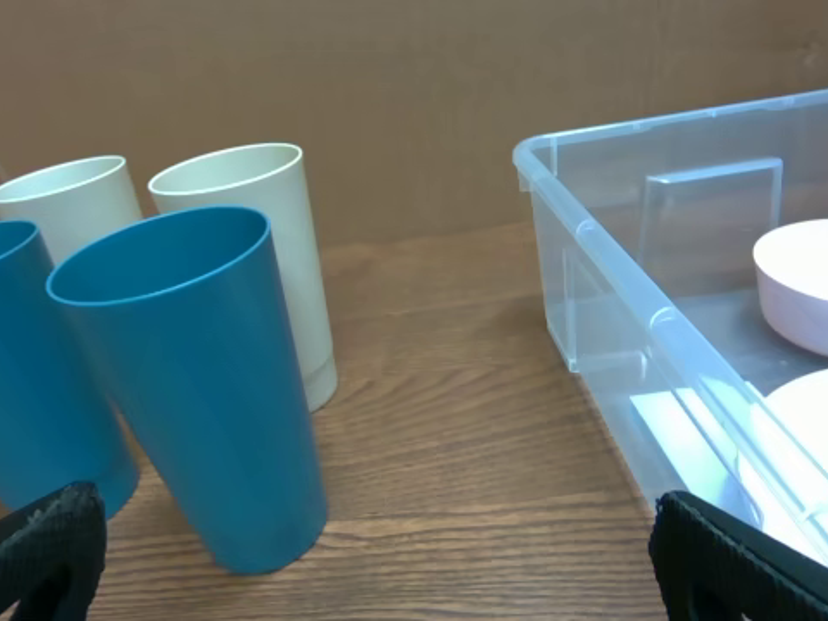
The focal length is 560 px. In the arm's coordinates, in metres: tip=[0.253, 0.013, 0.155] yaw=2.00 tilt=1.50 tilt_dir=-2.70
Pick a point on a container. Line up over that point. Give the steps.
Container: at (663, 190)
Where the gripper would land: below the picture
Offset right in the picture ≈ 0.184 m
Offset up in the picture ≈ 0.311 m
Picture right, in the arm's axes = (cos(yaw), sin(yaw)) = (cos(2.00), sin(2.00)) = (-0.416, 0.909)
Picture up, in the arm's axes = (-sin(yaw), cos(yaw)) = (-0.909, -0.416)
Move = offset right × picture right + offset up × picture up = 0.184 × (-0.416, 0.909) + 0.311 × (-0.909, -0.416) = (-0.359, 0.038) m
Goal = tip + move = (0.253, 0.013) + (-0.359, 0.038) = (-0.106, 0.051) m
Distance to move = √((-0.359)² + 0.038²) = 0.361 m
Lined up to begin with (within 0.02 m)? 0.361 ≥ 0.02, so no
